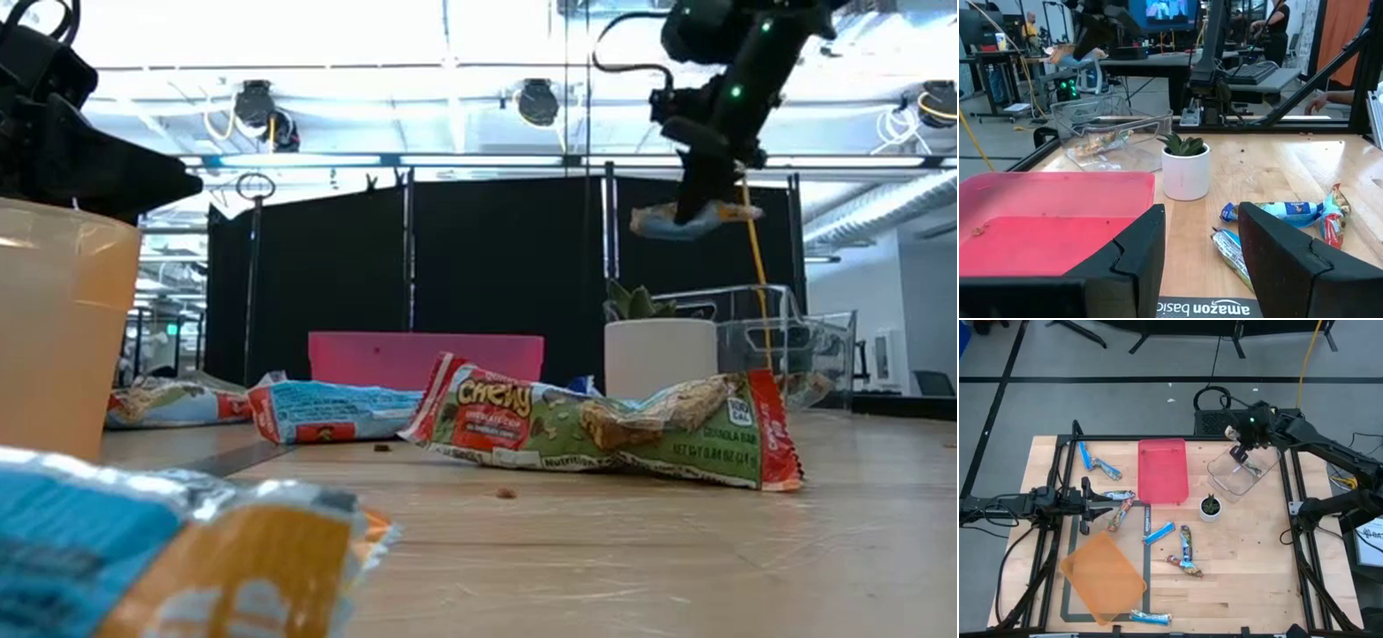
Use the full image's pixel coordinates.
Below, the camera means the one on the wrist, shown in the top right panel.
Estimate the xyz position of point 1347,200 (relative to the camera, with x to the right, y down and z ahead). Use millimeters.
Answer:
(242, 58, 387)

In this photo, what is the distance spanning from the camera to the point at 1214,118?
2.420ft

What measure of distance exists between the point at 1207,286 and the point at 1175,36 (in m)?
1.337

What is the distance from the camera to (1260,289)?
0.084 m

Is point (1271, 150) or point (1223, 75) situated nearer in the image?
point (1271, 150)

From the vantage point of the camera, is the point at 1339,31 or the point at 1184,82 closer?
the point at 1184,82

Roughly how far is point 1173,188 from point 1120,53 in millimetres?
1004

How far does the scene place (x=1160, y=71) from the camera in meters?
1.163

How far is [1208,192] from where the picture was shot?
463 millimetres

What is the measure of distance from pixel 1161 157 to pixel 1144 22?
86.2 cm

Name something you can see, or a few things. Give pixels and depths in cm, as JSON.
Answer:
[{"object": "red tray", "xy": [1022, 222], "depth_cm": 40.4}]

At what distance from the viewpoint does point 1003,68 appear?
4510 millimetres

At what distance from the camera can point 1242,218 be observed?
0.323ft

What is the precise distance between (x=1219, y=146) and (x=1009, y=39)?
443.6 centimetres

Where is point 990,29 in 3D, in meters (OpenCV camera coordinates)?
(-2.525, -1.808, 3.992)

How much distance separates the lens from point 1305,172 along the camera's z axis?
0.516m

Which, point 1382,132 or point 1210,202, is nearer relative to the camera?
point 1210,202

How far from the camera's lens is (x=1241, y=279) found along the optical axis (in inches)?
11.51
